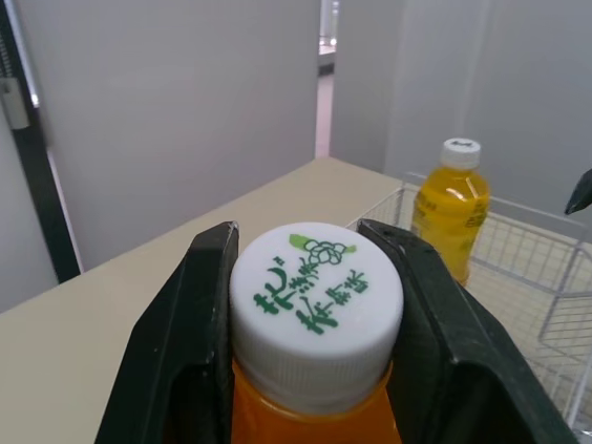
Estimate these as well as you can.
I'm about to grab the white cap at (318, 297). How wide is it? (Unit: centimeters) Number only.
2.8
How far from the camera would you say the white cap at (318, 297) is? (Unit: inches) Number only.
2.8
